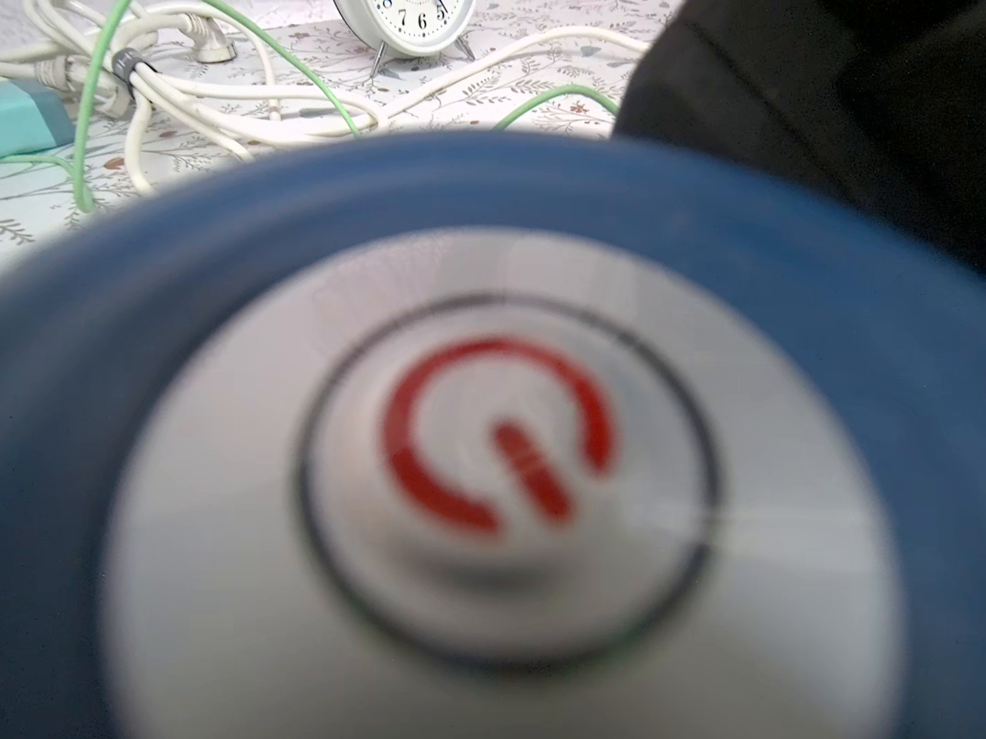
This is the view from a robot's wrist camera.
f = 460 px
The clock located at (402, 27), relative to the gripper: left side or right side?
Left
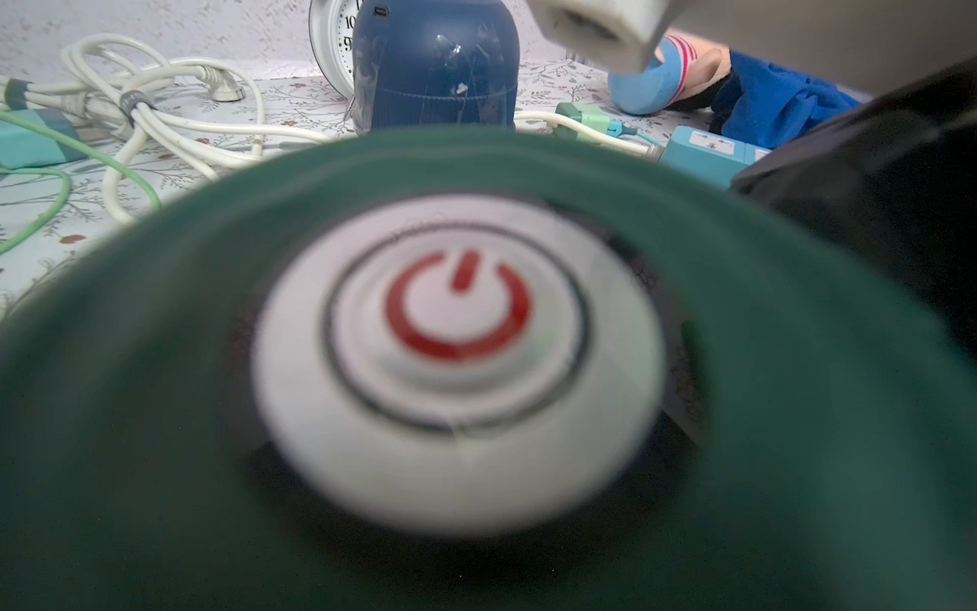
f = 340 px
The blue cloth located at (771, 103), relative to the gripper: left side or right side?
Right
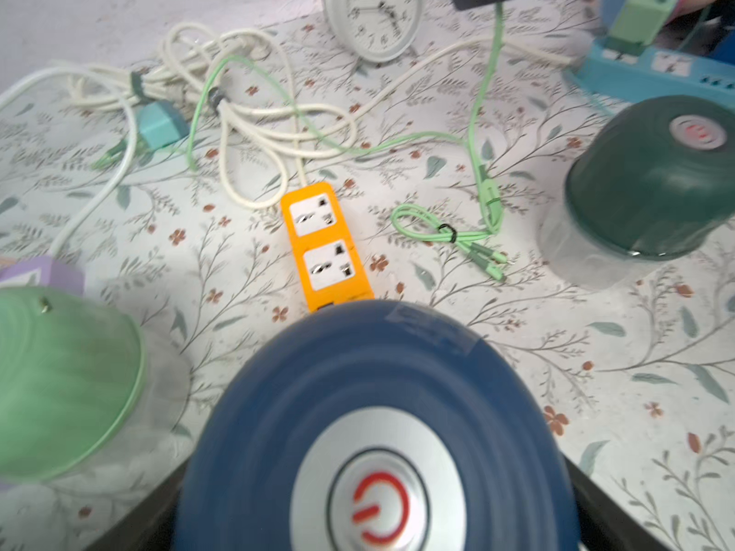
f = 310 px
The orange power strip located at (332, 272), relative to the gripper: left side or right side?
Left
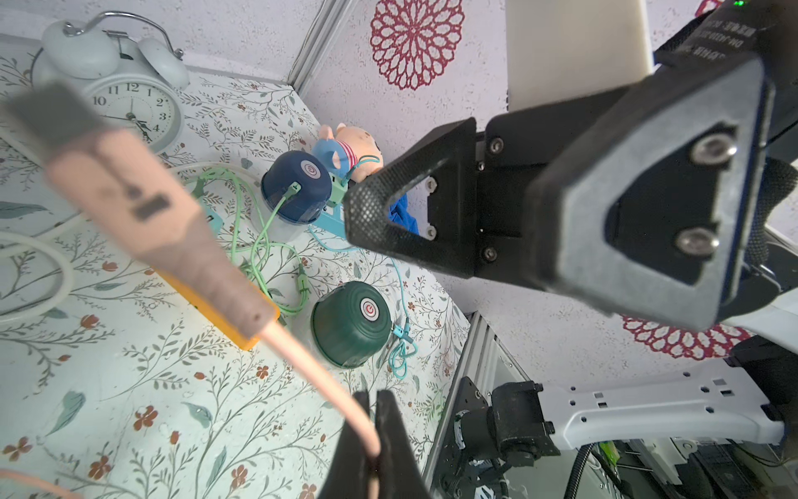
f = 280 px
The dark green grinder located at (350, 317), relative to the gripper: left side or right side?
Left
